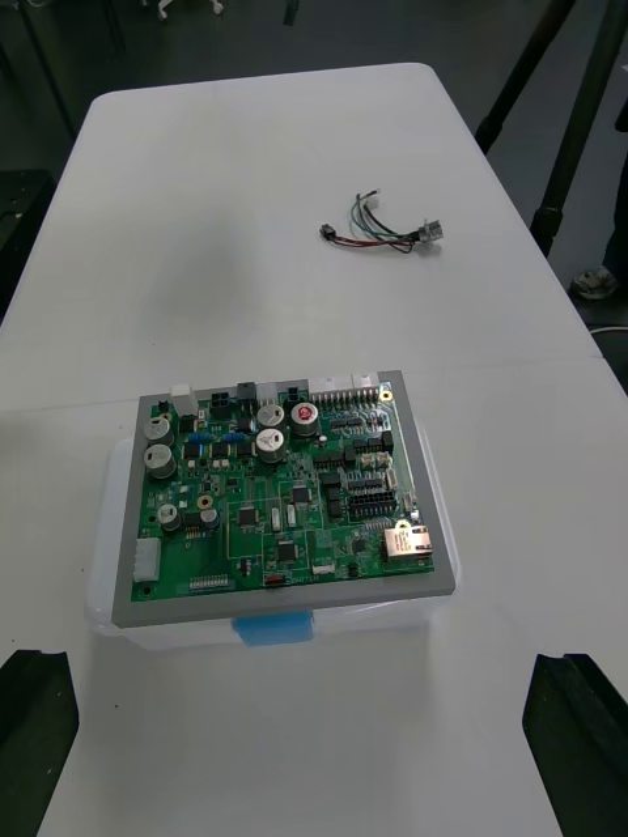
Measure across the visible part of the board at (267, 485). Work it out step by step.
True span ≈ 17.2 cm
Edges: (141, 498), (411, 471)
Span in the image = √((411 − 141)² + (498 − 471)²) = 271 px
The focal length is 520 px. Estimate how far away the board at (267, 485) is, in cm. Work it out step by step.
Depth = focal length × true span ÷ span in the image = 520 × 17.2 ÷ 271 = 33.0 cm
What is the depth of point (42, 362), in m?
0.601
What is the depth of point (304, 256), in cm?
70.4
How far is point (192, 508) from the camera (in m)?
0.320
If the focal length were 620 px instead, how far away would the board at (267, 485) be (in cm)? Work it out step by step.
Depth = focal length × true span ÷ span in the image = 620 × 17.2 ÷ 271 = 39.4 cm
